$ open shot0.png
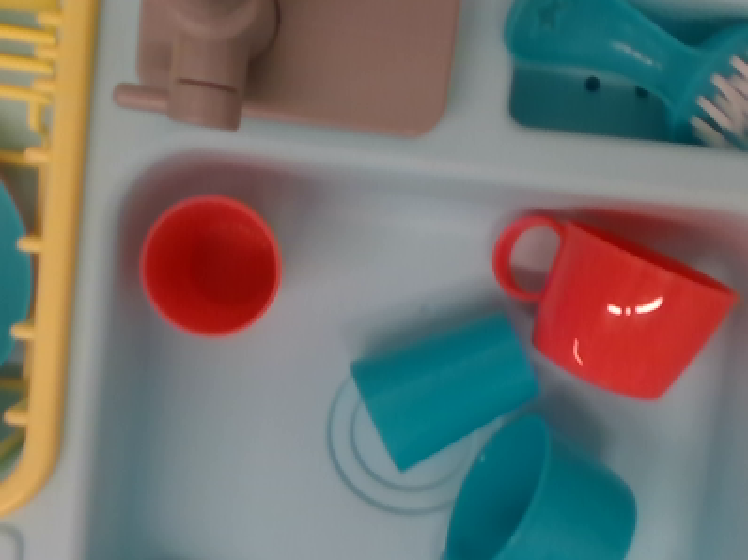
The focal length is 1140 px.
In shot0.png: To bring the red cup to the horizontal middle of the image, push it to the left.
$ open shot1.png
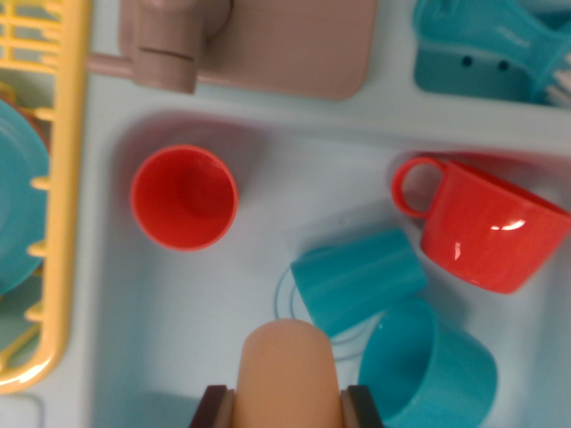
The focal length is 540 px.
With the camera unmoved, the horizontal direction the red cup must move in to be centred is right.
